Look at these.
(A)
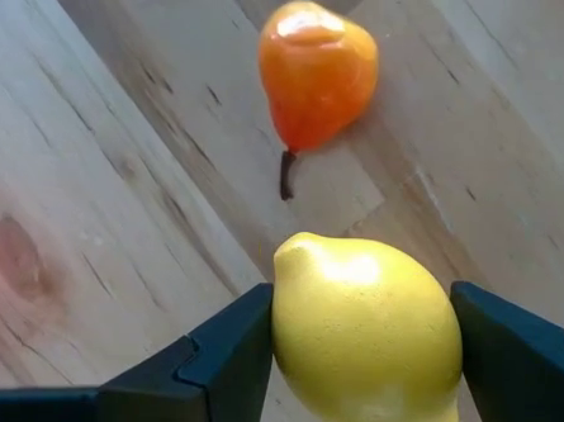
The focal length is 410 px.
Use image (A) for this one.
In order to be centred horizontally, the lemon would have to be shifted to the left.
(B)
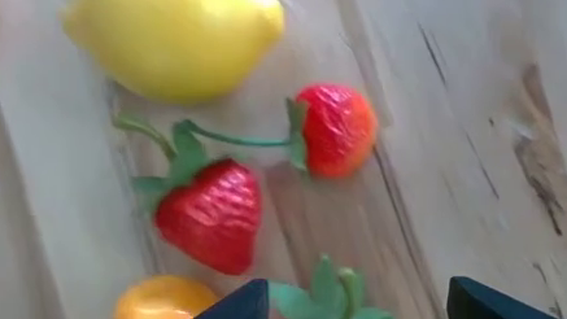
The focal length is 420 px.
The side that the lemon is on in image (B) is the left.
